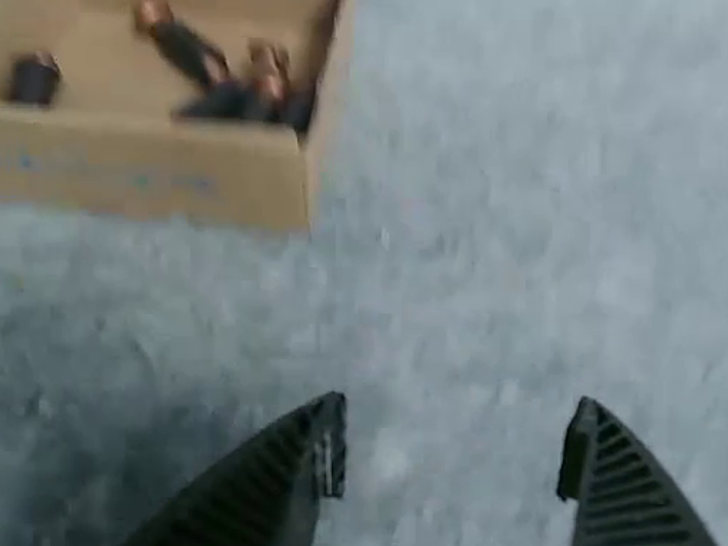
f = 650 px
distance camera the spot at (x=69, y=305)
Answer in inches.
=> It's roughly 9.5in from the lens.
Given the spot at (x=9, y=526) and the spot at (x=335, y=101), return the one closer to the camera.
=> Should be the spot at (x=9, y=526).
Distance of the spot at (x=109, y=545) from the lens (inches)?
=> Depth: 7.5in.
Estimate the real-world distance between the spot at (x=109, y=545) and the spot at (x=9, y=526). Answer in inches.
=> It comes to 1.2in.
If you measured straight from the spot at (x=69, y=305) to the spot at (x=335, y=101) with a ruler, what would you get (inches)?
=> Straight line: 5.6in.
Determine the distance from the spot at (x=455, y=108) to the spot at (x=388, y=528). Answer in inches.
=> The distance is about 8.0in.
